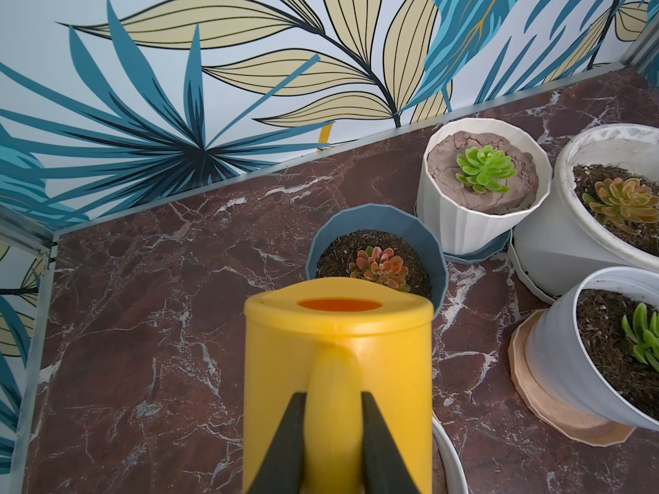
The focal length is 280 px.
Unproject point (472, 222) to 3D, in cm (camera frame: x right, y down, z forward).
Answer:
(15.3, -2.4, 29.5)

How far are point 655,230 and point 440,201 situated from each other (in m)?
0.257

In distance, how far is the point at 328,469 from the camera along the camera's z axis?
0.066 metres

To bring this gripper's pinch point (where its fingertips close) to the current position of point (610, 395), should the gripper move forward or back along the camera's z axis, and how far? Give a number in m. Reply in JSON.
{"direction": "forward", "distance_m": 0.124}

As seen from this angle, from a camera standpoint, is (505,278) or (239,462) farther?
(505,278)

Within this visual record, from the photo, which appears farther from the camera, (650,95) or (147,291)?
(650,95)

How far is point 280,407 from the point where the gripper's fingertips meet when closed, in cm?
2.0

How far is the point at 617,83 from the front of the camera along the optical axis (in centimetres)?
55.3

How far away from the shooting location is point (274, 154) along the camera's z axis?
0.495 metres

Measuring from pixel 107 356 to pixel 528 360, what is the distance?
514 millimetres

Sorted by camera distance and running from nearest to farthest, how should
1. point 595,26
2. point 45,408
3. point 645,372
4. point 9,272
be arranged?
1. point 645,372
2. point 45,408
3. point 9,272
4. point 595,26

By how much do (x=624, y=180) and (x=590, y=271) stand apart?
0.131m

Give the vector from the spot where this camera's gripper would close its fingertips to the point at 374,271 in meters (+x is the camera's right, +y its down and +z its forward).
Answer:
(0.054, -0.022, 0.240)

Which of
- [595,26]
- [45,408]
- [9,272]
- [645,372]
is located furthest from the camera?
[595,26]

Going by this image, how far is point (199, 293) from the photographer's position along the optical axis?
392mm

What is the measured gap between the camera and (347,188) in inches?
18.54

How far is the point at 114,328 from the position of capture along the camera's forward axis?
37.2cm

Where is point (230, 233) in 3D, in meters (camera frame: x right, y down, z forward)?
(-0.154, -0.020, 0.433)

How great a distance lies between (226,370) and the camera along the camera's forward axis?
349 mm

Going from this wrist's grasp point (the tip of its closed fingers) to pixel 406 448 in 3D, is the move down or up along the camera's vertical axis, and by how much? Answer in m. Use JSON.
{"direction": "down", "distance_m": 0.025}

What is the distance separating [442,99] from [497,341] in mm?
415

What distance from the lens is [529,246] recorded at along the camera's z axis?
1.161 feet

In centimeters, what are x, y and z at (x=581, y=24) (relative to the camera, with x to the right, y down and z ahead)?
(45.5, -37.6, 49.4)

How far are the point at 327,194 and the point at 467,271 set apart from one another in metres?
0.241

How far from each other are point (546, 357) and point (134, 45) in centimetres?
54.1

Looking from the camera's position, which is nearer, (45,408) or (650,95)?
(45,408)

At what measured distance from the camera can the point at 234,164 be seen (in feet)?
1.574
